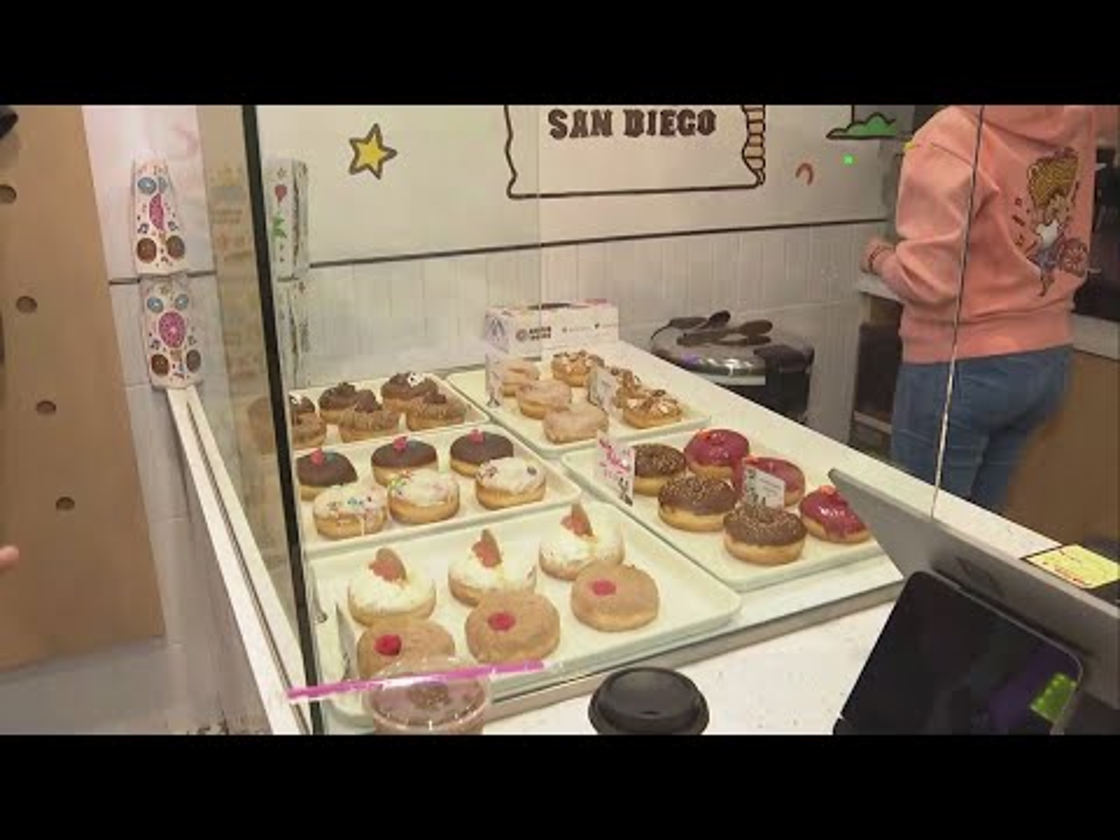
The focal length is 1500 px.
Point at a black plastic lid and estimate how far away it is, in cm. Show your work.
Position in the image: (647, 703)
Endpoints: (591, 703), (705, 705)
Size in pixels = √((705 − 591)² + (705 − 703)²) = 114 px
Real size ≈ 9.6 cm
Depth = focal length × real size / size in pixels = 1500 × 9.6 / 114 = 126.3 cm
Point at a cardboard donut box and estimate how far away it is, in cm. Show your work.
Position in the image: (551, 325)
Endpoints: (486, 330), (617, 320)
Size in pixels = √((617 − 486)² + (330 − 320)²) = 131 px
Real size ≈ 19.7 cm
Depth = focal length × real size / size in pixels = 1500 × 19.7 / 131 = 225.6 cm
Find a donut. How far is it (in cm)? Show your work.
Position in the image: (400, 642)
Endpoints: (358, 654), (449, 633)
Size in pixels = √((449 − 358)² + (654 − 633)²) = 93 px
Real size ≈ 8.2 cm
Depth = focal length × real size / size in pixels = 1500 × 8.2 / 93 = 132.3 cm
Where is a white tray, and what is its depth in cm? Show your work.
Position in the image: (575, 638)
Endpoints: (323, 610), (738, 596)
Size in pixels = √((738 − 323)² + (610 − 596)²) = 415 px
Real size ≈ 40.7 cm
Depth = focal length × real size / size in pixels = 1500 × 40.7 / 415 = 147.1 cm
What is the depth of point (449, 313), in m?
2.18
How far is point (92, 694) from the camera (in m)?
2.26
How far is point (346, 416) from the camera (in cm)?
191.0
